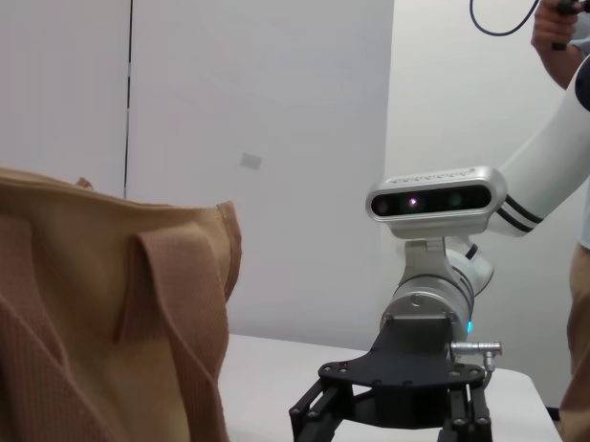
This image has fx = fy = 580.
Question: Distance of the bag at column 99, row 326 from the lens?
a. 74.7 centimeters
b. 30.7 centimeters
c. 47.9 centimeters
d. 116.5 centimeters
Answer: b.

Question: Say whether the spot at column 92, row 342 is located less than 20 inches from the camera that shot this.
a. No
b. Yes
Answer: b.

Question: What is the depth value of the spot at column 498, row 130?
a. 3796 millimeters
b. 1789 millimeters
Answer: b.

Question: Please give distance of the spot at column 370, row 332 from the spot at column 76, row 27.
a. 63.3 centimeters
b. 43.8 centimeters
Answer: a.

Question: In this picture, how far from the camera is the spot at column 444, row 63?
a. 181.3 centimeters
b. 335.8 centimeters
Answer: a.

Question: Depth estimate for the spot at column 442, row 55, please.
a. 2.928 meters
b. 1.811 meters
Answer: b.

